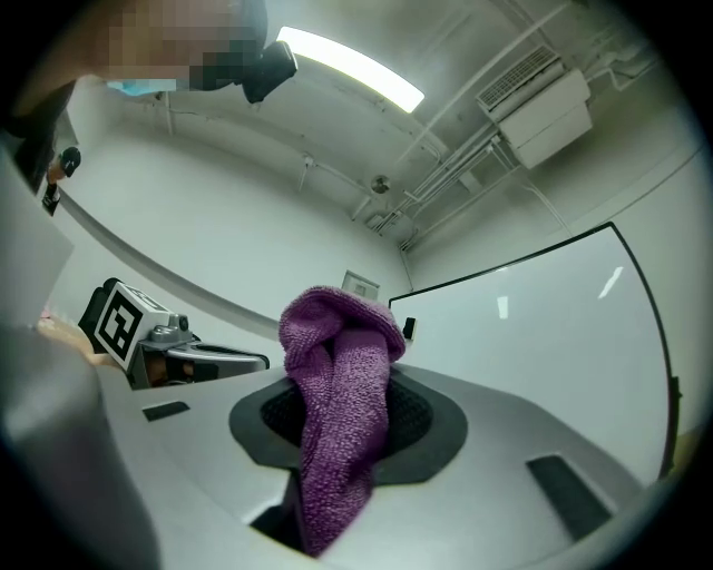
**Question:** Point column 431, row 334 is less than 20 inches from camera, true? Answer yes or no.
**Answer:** No

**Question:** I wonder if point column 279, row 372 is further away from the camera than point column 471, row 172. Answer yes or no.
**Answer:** No

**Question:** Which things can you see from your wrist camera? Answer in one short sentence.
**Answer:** I can see a purple cloth, a whiteboard, a ceiling light, an air-conditioning unit, a device with a black-and-white marker, and part of a person.

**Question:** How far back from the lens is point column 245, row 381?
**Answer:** I'd estimate 2.4 inches.

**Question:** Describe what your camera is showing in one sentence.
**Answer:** A purple cloth is held up close in front of the camera in a white-walled room, with a whiteboard on the right, a second gripper-like device with a square marker on the left, and a person partly in view at the top left.

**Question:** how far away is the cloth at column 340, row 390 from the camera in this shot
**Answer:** Somewhere near 2.3 inches.

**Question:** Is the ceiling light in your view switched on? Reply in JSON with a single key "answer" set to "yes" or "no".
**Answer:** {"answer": "yes"}

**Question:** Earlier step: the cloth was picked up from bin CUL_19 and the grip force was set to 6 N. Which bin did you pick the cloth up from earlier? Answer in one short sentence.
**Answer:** The cloth was picked up from bin CUL_19.

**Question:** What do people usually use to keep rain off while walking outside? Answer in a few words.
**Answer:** An umbrella or a raincoat

